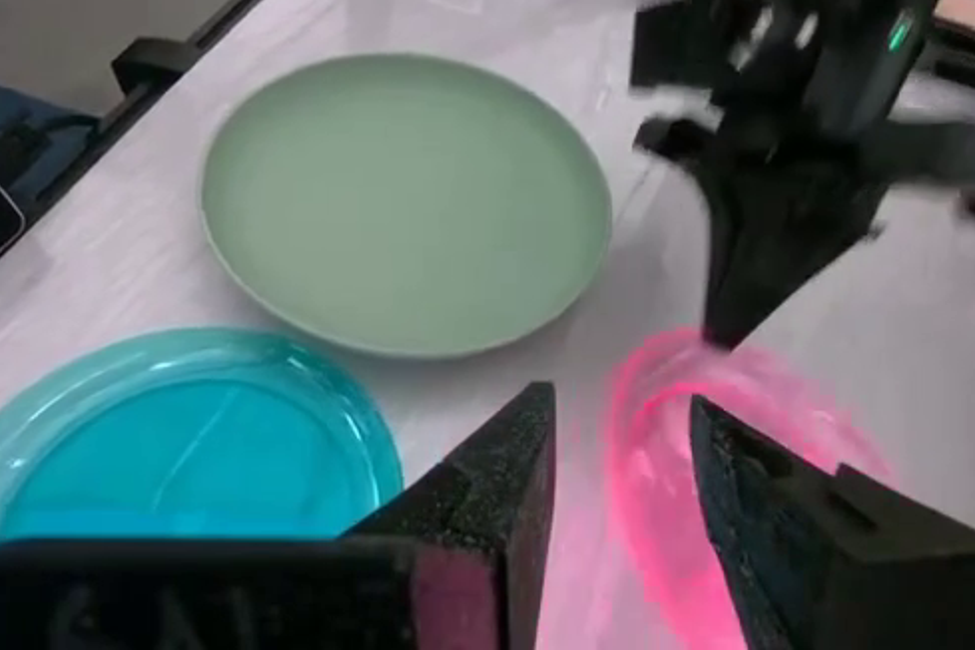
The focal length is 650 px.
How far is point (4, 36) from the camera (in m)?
1.481
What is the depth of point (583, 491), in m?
0.272
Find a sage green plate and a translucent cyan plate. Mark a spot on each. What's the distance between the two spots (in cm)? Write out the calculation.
Sage green plate: at (409, 198), depth ≈ 33.7 cm
Translucent cyan plate: at (200, 433), depth ≈ 25.2 cm
Difference across the image ≈ 12.2 cm
Depth difference = 33.7 - 25.2 = 8.5 cm
Straight-line distance = √(difference across the image² + depth difference²) = √(12.2² + 8.5²) = 14.9 cm
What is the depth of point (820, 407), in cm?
32.0
